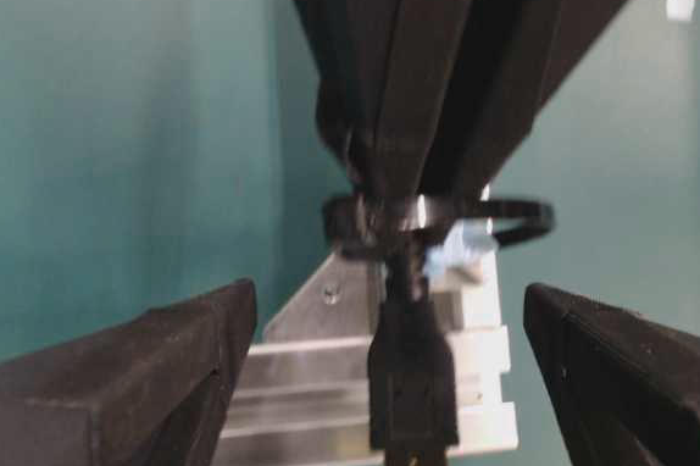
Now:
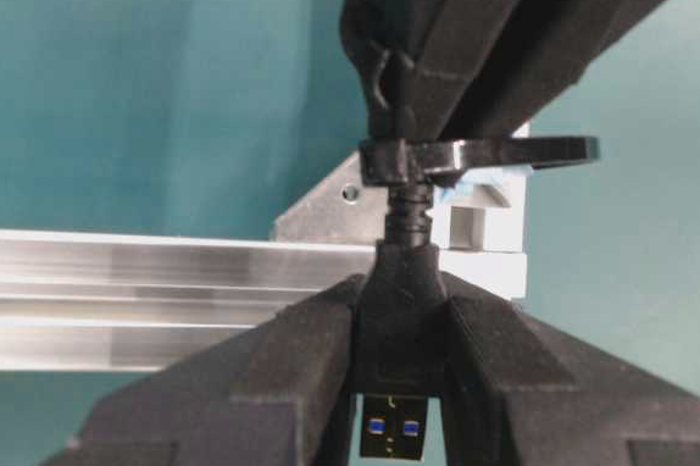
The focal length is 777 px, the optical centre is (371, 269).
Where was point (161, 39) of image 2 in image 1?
[148, 177]
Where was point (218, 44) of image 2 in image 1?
[200, 175]
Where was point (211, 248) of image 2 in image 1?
hidden
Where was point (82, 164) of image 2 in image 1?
[82, 296]
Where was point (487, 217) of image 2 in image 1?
[464, 297]
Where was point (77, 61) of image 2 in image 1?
[72, 205]
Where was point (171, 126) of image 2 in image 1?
[162, 253]
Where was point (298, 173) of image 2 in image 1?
[284, 284]
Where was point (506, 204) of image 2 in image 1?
[480, 280]
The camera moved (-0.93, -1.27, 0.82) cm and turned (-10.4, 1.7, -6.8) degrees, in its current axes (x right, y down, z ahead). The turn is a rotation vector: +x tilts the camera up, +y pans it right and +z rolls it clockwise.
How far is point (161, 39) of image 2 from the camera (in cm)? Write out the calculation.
Match in image 1: (148, 177)
Lens distortion: small
With the camera's turn undone = (148, 177) rotated by (10.4, -1.7, 6.8) degrees = (135, -1)
Shift in y = -1 − 39 = -40 px
Pixels from centre = -1 − 269 = -270 px
Depth = (focal length × move down − pixels from centre × move ahead) ÷ shift = (777 × (-1.27) − (-270) × 0.82) ÷ (-40) = (-986.79 − (-221.4)) ÷ (-40) = -765.39 ÷ (-40) = 19.1 cm
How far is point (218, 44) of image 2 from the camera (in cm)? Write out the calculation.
Match in image 1: (200, 175)
Lens distortion: small
With the camera's turn undone = (200, 175) rotated by (10.4, -1.7, 6.8) degrees = (189, 4)
Shift in y = 4 − 44 = -40 px
Pixels from centre = 4 − 269 = -265 px
Depth = (focal length × move down − pixels from centre × move ahead) ÷ shift = (777 × (-1.27) − (-265) × 0.82) ÷ (-40) = (-986.79 − (-217.3)) ÷ (-40) = -769.49 ÷ (-40) = 19.2 cm
